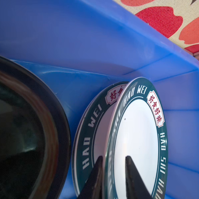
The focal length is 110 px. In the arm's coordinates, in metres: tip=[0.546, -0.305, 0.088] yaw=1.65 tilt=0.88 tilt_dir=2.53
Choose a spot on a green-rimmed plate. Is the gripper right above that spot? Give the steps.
Green-rimmed plate: pixel (139, 130)
Spot straight below the gripper: (92, 151)
Error right in the image ≈ 0.065 m
Error up in the image ≈ 0.017 m
Image right, in the arm's axes = (cos(yaw), sin(yaw)) = (cos(1.65), sin(1.65)) = (-0.079, 0.997)
Image up, in the arm's axes = (-sin(yaw), cos(yaw)) = (-0.997, -0.079)
Move = error right * image right + error up * image up = 0.065 * (-0.079, 0.997) + 0.017 * (-0.997, -0.079) = (-0.022, 0.063) m
New position = tip + move = (0.546, -0.305) + (-0.022, 0.063) = (0.524, -0.242) m
Length of the move = sqrt((-0.022)^2 + 0.063^2) = 0.067 m
Lined up (within 0.02 m)? 0.067 >= 0.02, so no
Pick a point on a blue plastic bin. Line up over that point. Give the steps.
Blue plastic bin: pixel (78, 34)
Spot straight below the gripper: (92, 151)
Error right in the image ≈ -0.037 m
Error up in the image ≈ 0.091 m
Image right, in the arm's axes = (cos(yaw), sin(yaw)) = (cos(1.65), sin(1.65)) = (-0.079, 0.997)
Image up, in the arm's axes = (-sin(yaw), cos(yaw)) = (-0.997, -0.079)
Move = error right * image right + error up * image up = -0.037 * (-0.079, 0.997) + 0.091 * (-0.997, -0.079) = (-0.088, -0.044) m
New position = tip + move = (0.546, -0.305) + (-0.088, -0.044) = (0.458, -0.349) m
Length of the move = sqrt((-0.088)^2 + (-0.044)^2) = 0.098 m
Already lined up (within 0.02 m)? 0.098 >= 0.02, so no
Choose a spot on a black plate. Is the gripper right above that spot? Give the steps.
Black plate: pixel (1, 129)
Spot straight below the gripper: (92, 151)
Error right in the image ≈ -0.077 m
Error up in the image ≈ 0.026 m
Image right, in the arm's axes = (cos(yaw), sin(yaw)) = (cos(1.65), sin(1.65)) = (-0.079, 0.997)
Image up, in the arm's axes = (-sin(yaw), cos(yaw)) = (-0.997, -0.079)
Move = error right * image right + error up * image up = -0.077 * (-0.079, 0.997) + 0.026 * (-0.997, -0.079) = (-0.020, -0.079) m
New position = tip + move = (0.546, -0.305) + (-0.020, -0.079) = (0.526, -0.384) m
Length of the move = sqrt((-0.020)^2 + (-0.079)^2) = 0.081 m
Lined up (within 0.02 m)? 0.081 >= 0.02, so no
